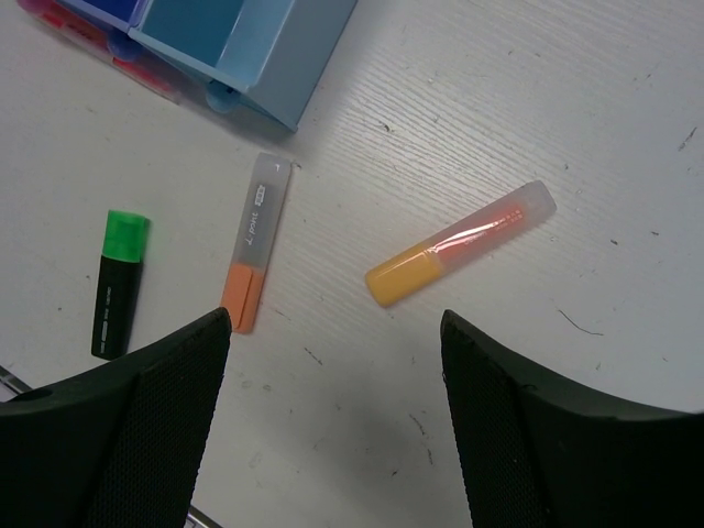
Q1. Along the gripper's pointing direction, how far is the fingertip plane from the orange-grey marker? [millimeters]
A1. 106

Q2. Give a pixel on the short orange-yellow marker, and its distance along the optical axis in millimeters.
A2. (457,244), 251 mm

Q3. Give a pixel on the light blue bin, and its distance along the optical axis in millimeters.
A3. (253,44), 280 mm

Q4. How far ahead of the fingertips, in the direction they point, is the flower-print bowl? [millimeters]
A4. Not visible

